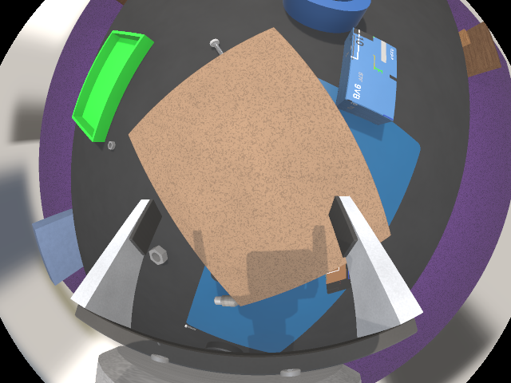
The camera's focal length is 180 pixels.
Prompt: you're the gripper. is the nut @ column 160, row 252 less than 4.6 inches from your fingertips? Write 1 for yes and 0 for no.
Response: 0

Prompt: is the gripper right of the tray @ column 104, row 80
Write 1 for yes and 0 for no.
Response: 1

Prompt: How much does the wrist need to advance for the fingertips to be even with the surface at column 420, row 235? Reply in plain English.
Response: Close to 1.4 inches.

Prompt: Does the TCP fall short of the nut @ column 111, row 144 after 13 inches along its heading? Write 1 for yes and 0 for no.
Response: 0

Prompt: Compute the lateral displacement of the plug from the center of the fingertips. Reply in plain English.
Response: 1.4 inches left to line up with the plug.

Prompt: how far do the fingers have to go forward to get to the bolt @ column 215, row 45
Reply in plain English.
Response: About 7.0 inches along the axis.

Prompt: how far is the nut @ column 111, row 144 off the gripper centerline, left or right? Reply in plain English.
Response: Around 9.0 inches left.

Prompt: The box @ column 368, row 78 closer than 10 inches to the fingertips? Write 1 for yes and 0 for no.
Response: 1

